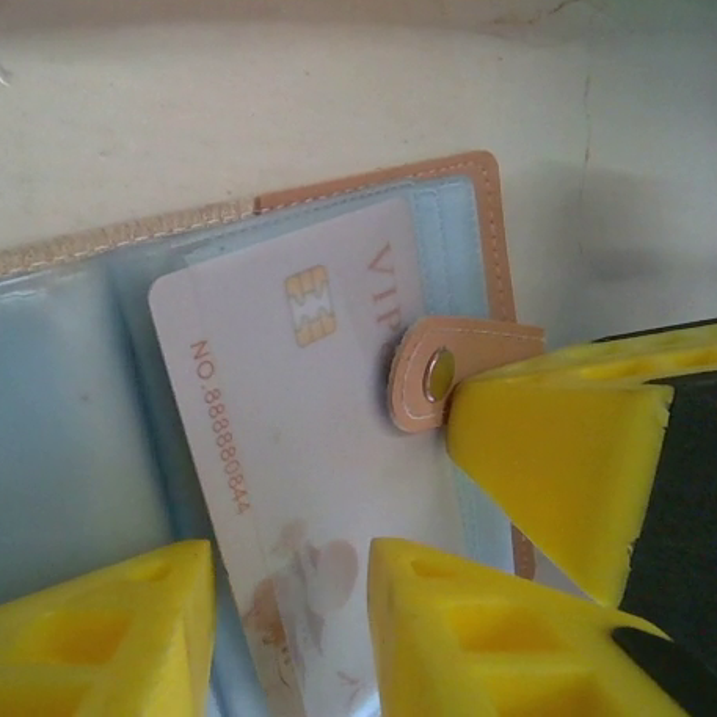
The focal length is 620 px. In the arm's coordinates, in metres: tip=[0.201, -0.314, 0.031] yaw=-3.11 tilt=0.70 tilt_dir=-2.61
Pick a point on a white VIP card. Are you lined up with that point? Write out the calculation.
White VIP card: pixel (281, 331)
Spot straight below the gripper: (262, 550)
Gap right in the picture ~ 0.004 m
Gap up in the picture ~ 0.036 m
Picture right, in the arm's axes = (cos(yaw), sin(yaw)) = (cos(-3.11), sin(-3.11)) = (-1.000, -0.032)
Picture up, in the arm's axes = (-sin(yaw), cos(yaw)) = (0.032, -1.000)
Move = gap right * picture right + gap up * picture up = 0.004 * (-1.000, -0.032) + 0.036 * (0.032, -1.000) = (-0.003, -0.036) m
Target = tip + move = (0.201, -0.314) + (-0.003, -0.036) = (0.198, -0.350) m
Distance to move = sqrt((-0.003)**2 + (-0.036)**2) = 0.036 m
Lined up (within 0.02 m)? 0.036 >= 0.02, so no
